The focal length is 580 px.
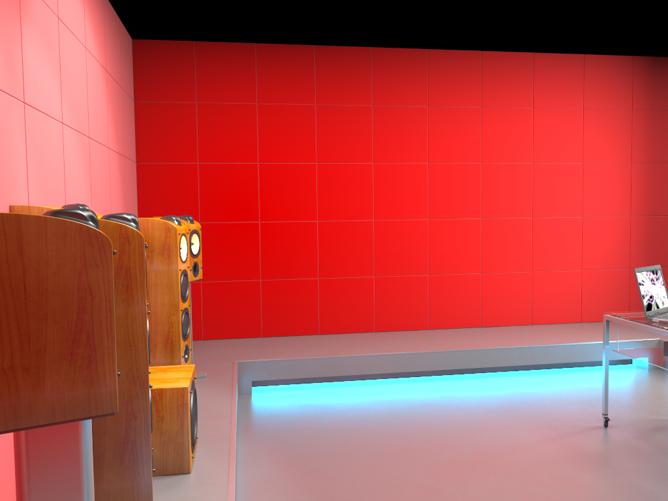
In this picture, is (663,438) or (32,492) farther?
(663,438)

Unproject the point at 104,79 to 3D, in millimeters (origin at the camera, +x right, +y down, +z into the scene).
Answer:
(-1464, -1089, 3695)

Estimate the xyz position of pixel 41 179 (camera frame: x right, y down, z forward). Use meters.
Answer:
(-1.25, -0.30, 2.47)

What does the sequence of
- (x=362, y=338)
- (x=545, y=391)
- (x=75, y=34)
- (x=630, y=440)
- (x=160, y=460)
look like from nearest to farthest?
(x=160, y=460) < (x=75, y=34) < (x=630, y=440) < (x=545, y=391) < (x=362, y=338)

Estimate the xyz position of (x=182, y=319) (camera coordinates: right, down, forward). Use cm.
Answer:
(-81, 37, 310)

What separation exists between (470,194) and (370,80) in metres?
1.35

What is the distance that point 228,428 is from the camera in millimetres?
2849

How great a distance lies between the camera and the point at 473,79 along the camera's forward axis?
5179 millimetres

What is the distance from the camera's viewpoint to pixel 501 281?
5.33m

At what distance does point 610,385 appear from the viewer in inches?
170

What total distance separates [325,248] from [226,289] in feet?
3.03

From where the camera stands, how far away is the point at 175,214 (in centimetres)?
483

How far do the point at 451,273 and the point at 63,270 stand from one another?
4432 millimetres

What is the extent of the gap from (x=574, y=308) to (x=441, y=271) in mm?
1361

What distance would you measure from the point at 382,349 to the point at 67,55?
2913 mm

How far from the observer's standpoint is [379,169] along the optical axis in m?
5.09

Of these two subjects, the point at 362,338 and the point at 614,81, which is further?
the point at 614,81

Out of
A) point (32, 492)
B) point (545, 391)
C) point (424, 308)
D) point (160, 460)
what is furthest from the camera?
point (424, 308)

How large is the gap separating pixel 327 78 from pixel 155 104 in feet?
4.78

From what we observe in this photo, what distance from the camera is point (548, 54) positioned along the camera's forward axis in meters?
5.28

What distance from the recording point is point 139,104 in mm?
4738

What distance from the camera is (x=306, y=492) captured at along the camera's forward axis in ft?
8.87

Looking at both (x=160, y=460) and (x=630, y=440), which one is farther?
(x=630, y=440)
